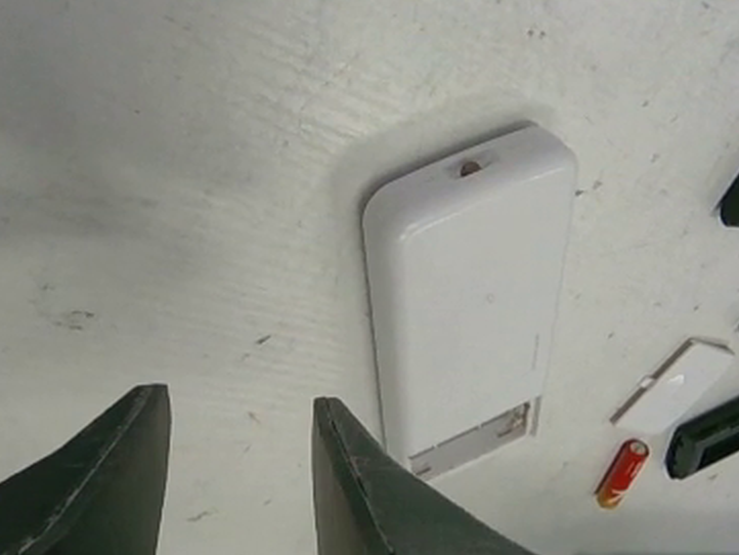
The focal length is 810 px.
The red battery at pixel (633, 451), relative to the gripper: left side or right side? right
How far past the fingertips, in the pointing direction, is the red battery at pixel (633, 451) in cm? 10.1
